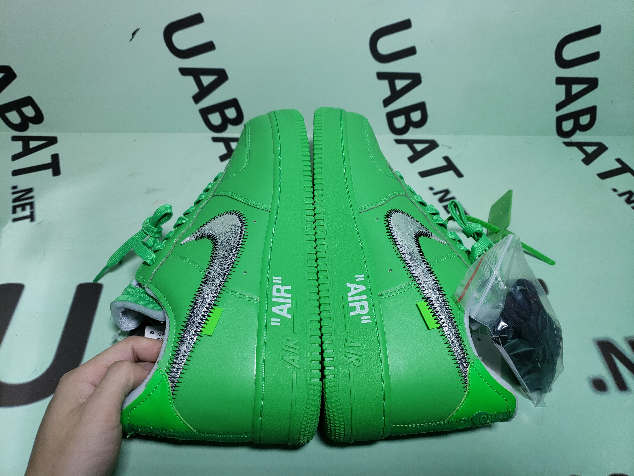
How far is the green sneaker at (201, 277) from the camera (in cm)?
38.5
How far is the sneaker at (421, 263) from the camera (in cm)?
39.1
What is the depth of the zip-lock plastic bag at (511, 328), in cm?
36.1
